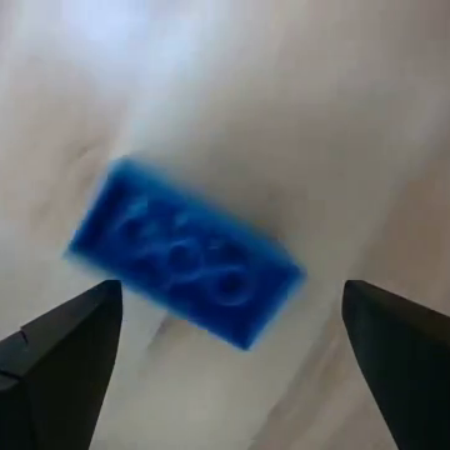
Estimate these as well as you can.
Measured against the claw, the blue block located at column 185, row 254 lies left.
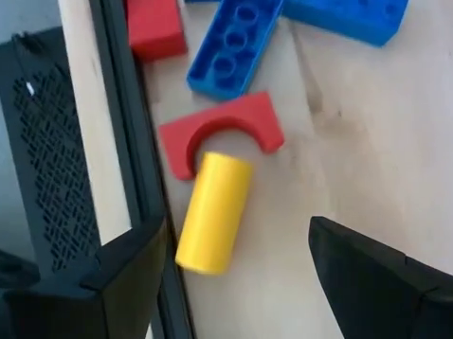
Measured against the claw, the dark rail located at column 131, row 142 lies left.
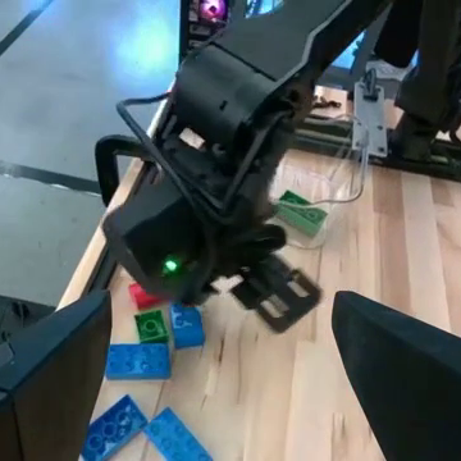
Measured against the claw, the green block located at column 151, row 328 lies left.
